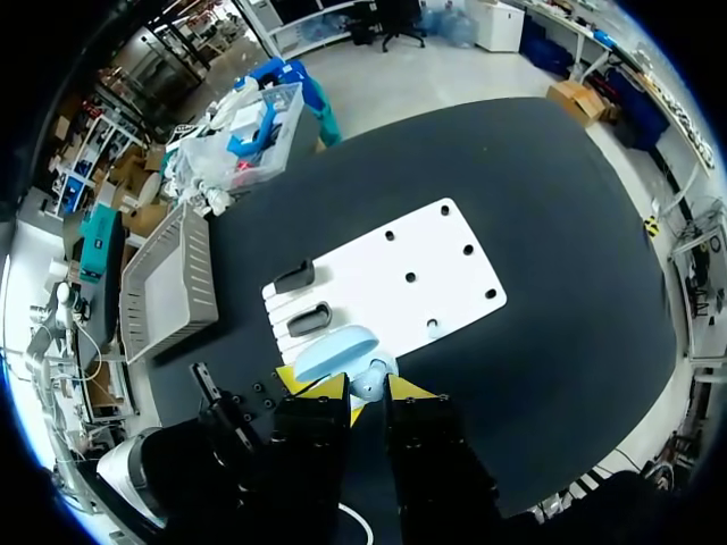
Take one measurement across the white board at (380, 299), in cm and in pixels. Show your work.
Real size ≈ 15.8 cm
Edges: (353, 241), (406, 353)
Apparent size = √((406 − 353)² + (353 − 241)²) = 124 px
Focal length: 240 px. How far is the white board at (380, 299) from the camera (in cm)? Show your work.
Depth = focal length × real size ÷ apparent size = 240 × 15.8 ÷ 124 = 30.6 cm
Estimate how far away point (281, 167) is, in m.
0.523
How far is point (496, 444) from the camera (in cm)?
23.2
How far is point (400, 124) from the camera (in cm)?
34.8
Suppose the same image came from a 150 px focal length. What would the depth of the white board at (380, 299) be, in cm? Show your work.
Depth = focal length × real size ÷ apparent size = 150 × 15.8 ÷ 124 = 19.1 cm
